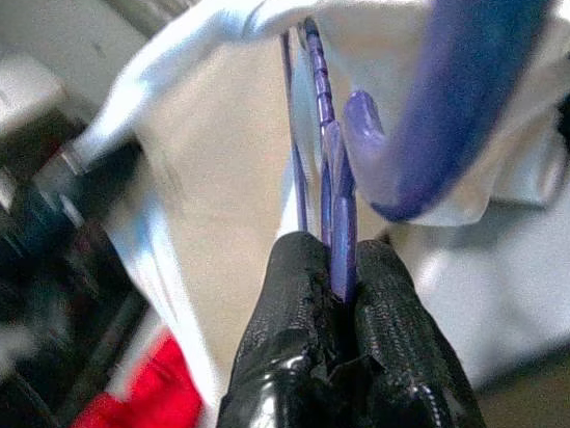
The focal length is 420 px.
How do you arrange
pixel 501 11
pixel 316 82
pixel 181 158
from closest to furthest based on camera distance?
pixel 501 11 < pixel 316 82 < pixel 181 158

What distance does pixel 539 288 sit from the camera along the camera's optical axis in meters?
0.211

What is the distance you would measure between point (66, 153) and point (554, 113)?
27.6 cm

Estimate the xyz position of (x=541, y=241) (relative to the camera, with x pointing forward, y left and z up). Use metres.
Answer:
(0.226, -0.143, -0.015)

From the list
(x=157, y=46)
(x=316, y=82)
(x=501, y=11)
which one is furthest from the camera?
(x=157, y=46)

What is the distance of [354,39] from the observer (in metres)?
0.120

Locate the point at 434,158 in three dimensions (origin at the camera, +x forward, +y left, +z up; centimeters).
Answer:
(5.4, -2.0, 0.7)

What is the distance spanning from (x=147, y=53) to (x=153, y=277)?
114 millimetres

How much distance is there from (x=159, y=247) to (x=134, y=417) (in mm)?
383

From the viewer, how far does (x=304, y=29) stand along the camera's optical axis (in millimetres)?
122

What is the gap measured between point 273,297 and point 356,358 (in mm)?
16

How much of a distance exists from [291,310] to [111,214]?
0.183 m

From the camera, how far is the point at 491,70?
44 millimetres

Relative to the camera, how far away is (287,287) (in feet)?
0.225

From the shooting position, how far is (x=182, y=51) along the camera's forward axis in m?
0.161

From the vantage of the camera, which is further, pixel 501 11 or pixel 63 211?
pixel 63 211

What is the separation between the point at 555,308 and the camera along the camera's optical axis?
0.645ft

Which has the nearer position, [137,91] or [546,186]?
[137,91]

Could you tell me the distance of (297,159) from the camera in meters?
0.139

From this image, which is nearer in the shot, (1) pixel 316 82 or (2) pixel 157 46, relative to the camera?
(1) pixel 316 82

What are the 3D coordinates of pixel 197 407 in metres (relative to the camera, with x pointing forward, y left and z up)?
(0.464, 0.097, -0.216)

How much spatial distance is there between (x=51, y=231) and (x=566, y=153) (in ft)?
0.956

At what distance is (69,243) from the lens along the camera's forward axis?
22.2 centimetres
